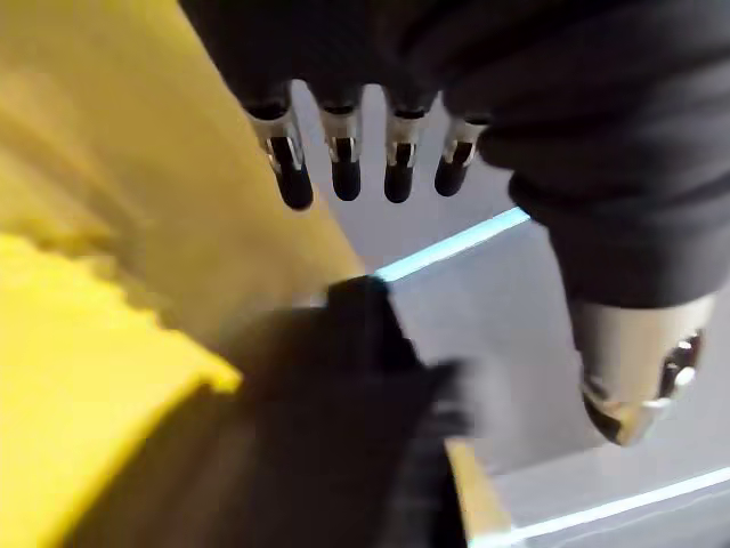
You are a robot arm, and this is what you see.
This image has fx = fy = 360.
[request] From the camera's point of view, is the point at (705, 292) more than 4.6 inches away? Answer yes or no.
[reply] No
[request] Which is the more distant of the point at (19, 520) and the point at (170, 46)?
[reply] point at (170, 46)
[request] Give me the range from the camera to the point at (84, 183). (Unit: inches) Number only.
[reply] 4.2
[request] Compared with the point at (700, 293), is the point at (646, 411) farther from the camera? Answer yes or no.
[reply] Yes
